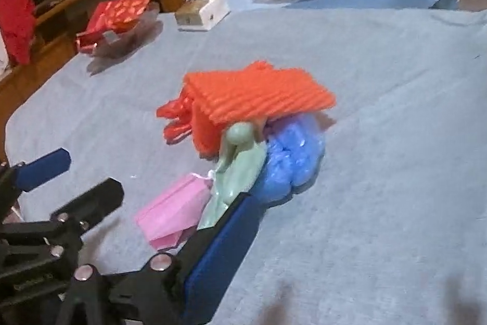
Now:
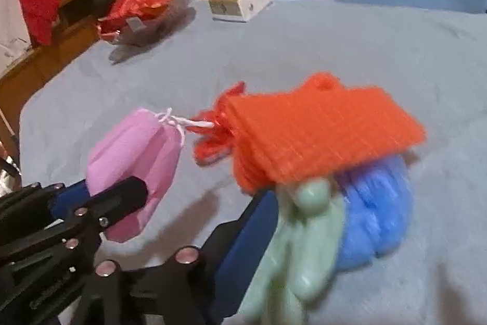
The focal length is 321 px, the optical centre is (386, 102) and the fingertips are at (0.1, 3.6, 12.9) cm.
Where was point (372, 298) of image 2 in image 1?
[290, 222]
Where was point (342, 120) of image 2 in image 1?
[267, 86]
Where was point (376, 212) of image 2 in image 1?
[290, 153]
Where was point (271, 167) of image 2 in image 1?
[209, 113]
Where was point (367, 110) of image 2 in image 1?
[288, 81]
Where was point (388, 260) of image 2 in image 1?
[304, 195]
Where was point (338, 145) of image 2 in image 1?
[261, 101]
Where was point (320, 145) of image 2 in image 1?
[247, 100]
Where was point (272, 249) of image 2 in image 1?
[216, 182]
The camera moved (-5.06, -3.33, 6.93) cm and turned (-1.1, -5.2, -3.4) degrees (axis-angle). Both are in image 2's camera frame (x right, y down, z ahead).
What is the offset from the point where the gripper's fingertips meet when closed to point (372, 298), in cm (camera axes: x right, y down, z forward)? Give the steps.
Match in image 1: (290, 222)
Lens distortion: too large to triangulate
Estimated depth ≈ 16.8 cm
Right of the camera ≈ -0.9 cm
Down from the camera ≈ 11.9 cm
From the fingertips = (right, down, depth) - fingertips = (-0.9, 11.9, 16.8) - (0.1, 3.6, 12.9) = (-1.0, 8.3, 3.9) cm
If I closed now, would that point be between the fingertips? no
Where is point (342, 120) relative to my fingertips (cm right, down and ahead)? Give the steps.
Match in image 1: (267, 86)
Lens distortion: too large to triangulate
Estimated depth ≈ 18.9 cm
Right of the camera = (x - centre x) × depth / focal length = (342 - 386) × 18.9 / 321 = -2.6 cm
Down from the camera = (y - centre y) × depth / focal length = (120 - 102) × 18.9 / 321 = 1.1 cm
From the fingertips = (right, down, depth) - fingertips = (-2.6, 1.1, 18.9) - (0.1, 3.6, 12.9) = (-2.7, -2.5, 6.0) cm
If I closed now, would that point be between the fingertips? no
